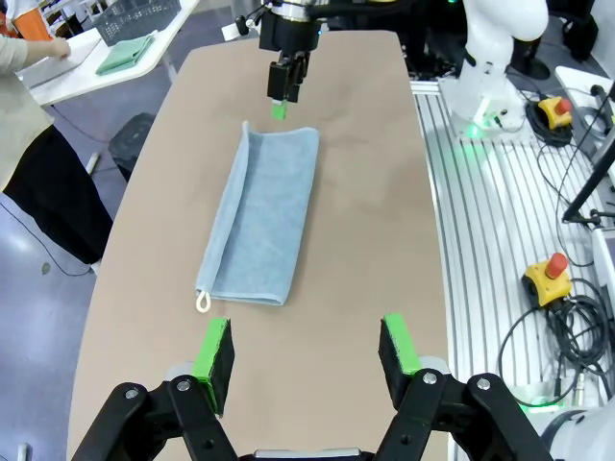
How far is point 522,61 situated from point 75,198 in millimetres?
2915

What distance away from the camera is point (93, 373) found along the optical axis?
1.570ft

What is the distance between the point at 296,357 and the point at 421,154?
41.6 cm

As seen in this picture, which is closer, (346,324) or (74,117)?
(346,324)

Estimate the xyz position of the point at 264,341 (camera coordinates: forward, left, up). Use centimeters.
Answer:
(48.1, 5.9, -14.7)

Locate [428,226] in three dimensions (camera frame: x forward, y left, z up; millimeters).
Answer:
(535, -196, 20)

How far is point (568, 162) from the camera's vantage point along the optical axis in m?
0.720

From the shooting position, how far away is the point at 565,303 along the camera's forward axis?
1.757 ft

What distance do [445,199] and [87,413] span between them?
2.646 feet

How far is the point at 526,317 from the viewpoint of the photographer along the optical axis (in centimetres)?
56.7

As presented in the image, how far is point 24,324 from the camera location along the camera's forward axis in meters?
1.521

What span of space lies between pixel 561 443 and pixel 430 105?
0.830 meters

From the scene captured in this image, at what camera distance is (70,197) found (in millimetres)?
1043

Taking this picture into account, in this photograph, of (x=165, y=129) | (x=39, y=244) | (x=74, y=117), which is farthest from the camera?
(x=74, y=117)

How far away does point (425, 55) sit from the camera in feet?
6.222

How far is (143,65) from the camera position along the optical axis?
3.003 feet

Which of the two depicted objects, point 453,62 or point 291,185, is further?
point 453,62

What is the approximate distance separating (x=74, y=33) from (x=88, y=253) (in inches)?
141.95

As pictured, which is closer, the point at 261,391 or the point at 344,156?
the point at 261,391

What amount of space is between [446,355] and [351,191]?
305 millimetres

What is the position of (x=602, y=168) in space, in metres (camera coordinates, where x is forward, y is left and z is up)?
(0.449, -0.527, 0.124)

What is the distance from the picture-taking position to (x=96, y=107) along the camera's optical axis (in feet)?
7.679

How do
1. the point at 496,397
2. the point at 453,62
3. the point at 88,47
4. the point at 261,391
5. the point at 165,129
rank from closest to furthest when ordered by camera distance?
the point at 496,397 < the point at 261,391 < the point at 165,129 < the point at 88,47 < the point at 453,62
